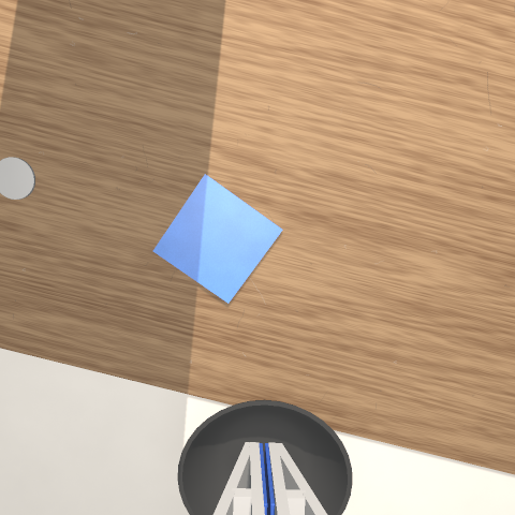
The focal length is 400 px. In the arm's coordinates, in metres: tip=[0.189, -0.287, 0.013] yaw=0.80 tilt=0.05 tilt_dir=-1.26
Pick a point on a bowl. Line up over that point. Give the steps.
Bowl: at (263, 425)
Where the gripper would land: (258, 340)
Error right in the picture ≈ 0.005 m
Error up in the picture ≈ -0.058 m
Picture right, in the arm's axes = (cos(yaw), sin(yaw)) = (cos(0.80), sin(0.80)) = (0.697, 0.717)
Picture up, in the arm's axes = (-sin(yaw), cos(yaw)) = (-0.717, 0.697)
Move = error right × picture right + error up × picture up = 0.005 × (0.697, 0.717) + (-0.058) × (-0.717, 0.697) = (0.045, -0.037) m
Target = tip + move = (0.189, -0.287) + (0.045, -0.037) = (0.234, -0.324) m
Length of the move = √(0.045² + (-0.037)²) = 0.058 m
Lined up already (within 0.02 m)? 0.058 ≥ 0.02, so no
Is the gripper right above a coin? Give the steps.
Coin: at (14, 178)
Where the gripper would land: (258, 340)
Error right in the picture ≈ -0.151 m
Error up in the picture ≈ 0.101 m
Picture right, in the arm's axes = (cos(yaw), sin(yaw)) = (cos(0.80), sin(0.80)) = (0.697, 0.717)
Picture up, in the arm's axes = (-sin(yaw), cos(yaw)) = (-0.717, 0.697)
Move = error right × picture right + error up × picture up = -0.151 × (0.697, 0.717) + 0.101 × (-0.717, 0.697) = (-0.178, -0.038) m
Target = tip + move = (0.189, -0.287) + (-0.178, -0.038) = (0.011, -0.325) m
Length of the move = √((-0.178)² + (-0.038)²) = 0.182 m
Lined up (within 0.02 m)? 0.182 ≥ 0.02, so no
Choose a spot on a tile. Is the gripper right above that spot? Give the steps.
Tile: at (217, 238)
Where the gripper would land: (258, 340)
Error right in the picture ≈ -0.027 m
Error up in the picture ≈ 0.067 m
Picture right, in the arm's axes = (cos(yaw), sin(yaw)) = (cos(0.80), sin(0.80)) = (0.697, 0.717)
Picture up, in the arm's axes = (-sin(yaw), cos(yaw)) = (-0.717, 0.697)
Move = error right × picture right + error up × picture up = -0.027 × (0.697, 0.717) + 0.067 × (-0.717, 0.697) = (-0.067, 0.027) m
Target = tip + move = (0.189, -0.287) + (-0.067, 0.027) = (0.122, -0.260) m
Length of the move = √((-0.067)² + 0.027²) = 0.072 m
Lined up (within 0.02 m)? 0.072 ≥ 0.02, so no
